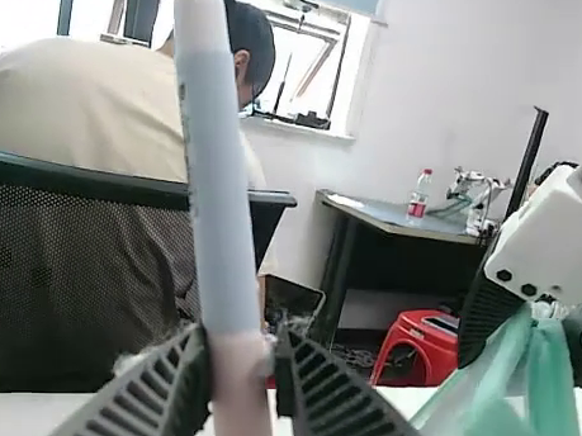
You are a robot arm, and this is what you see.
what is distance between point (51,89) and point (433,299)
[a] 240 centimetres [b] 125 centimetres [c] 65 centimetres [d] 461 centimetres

a

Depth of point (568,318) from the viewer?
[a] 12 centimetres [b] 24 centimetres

b

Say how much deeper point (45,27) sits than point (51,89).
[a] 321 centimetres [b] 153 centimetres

b

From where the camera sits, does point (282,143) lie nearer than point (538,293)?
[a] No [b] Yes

a

